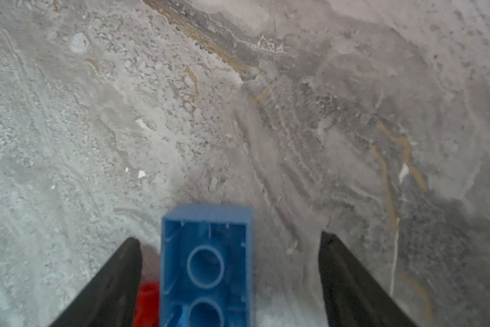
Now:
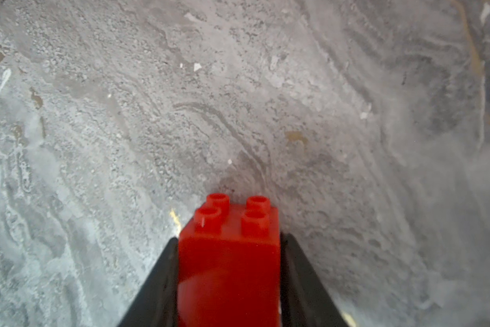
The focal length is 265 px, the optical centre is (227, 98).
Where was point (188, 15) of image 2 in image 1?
[139, 121]
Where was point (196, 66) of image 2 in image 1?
[141, 173]
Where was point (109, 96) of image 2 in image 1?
[52, 187]
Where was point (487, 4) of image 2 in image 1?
[405, 165]
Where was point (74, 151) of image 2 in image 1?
[9, 238]
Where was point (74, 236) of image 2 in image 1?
out of view
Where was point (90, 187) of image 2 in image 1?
[20, 280]
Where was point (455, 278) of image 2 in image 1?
out of view
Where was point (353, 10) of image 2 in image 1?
[291, 146]
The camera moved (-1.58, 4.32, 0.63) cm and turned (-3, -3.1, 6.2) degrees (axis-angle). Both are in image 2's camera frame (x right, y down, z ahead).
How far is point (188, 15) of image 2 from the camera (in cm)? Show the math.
In image 1: (139, 121)
Lens distortion: small, but non-square pixels can throw off triangulation
Estimated depth: about 12.2 cm
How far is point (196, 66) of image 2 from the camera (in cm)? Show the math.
In image 1: (141, 173)
Lens distortion: small
With the camera's turn undone = (141, 173) rotated by (3, 3.1, -6.2) degrees = (165, 165)
Parallax in y = 165 - 66 = 99 px
Pixels from centre = 165 - 98 = 67 px
Depth = (focal length * move down - pixels from centre * move ahead) / parallax = (265 * 4.32 - 67 * 0.63) / 99 = (1144.8 - 42.21) / 99 = 1102.59 / 99 = 11.1 cm
